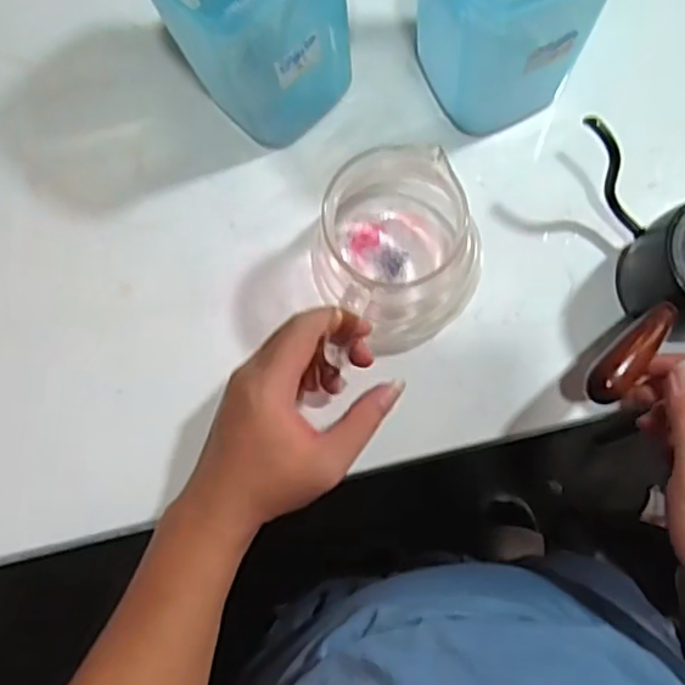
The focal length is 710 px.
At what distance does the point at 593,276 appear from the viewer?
1.481ft

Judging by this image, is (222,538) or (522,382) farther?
(522,382)

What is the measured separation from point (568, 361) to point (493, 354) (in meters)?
0.048

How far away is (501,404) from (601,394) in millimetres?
84

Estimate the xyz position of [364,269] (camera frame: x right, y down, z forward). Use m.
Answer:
(0.016, -0.048, 0.468)

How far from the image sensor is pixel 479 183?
466 mm

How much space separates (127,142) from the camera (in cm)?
48.9

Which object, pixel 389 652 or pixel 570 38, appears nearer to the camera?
pixel 389 652

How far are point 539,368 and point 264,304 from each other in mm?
182

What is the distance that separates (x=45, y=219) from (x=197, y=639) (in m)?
0.282

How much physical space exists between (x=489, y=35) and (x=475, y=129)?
0.354 feet

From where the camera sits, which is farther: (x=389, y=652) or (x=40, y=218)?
(x=40, y=218)

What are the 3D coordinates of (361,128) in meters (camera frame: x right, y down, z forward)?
(0.015, -0.143, 0.480)

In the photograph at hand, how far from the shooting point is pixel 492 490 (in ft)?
4.344

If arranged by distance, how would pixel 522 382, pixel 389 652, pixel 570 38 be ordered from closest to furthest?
1. pixel 389 652
2. pixel 570 38
3. pixel 522 382

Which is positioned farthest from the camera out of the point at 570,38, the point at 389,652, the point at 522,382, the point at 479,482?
the point at 479,482

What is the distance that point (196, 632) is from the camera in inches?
14.91

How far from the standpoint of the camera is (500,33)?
14.14 inches

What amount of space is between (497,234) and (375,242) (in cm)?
8.1

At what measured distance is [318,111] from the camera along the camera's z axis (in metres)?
0.476

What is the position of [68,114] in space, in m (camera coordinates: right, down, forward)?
(-0.174, -0.147, 0.488)

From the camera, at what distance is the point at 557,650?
0.326 m

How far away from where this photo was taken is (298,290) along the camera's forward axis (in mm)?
467
